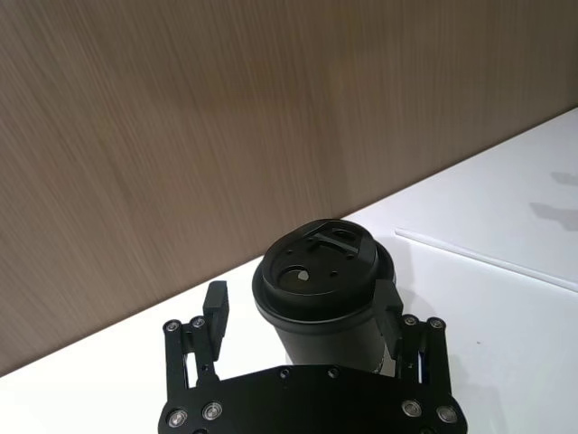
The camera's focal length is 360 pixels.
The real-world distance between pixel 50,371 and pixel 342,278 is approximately 32.5 centimeters.
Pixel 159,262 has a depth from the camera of 37.2 centimeters.
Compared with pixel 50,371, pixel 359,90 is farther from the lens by 6.4 centimeters.
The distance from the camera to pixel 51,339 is 35.2 centimeters.
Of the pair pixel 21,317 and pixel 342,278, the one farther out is pixel 21,317.
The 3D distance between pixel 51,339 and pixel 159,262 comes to 12.8 centimeters.
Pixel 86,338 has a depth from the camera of 36.7 centimeters.
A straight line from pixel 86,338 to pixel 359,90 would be 39.9 centimeters long.
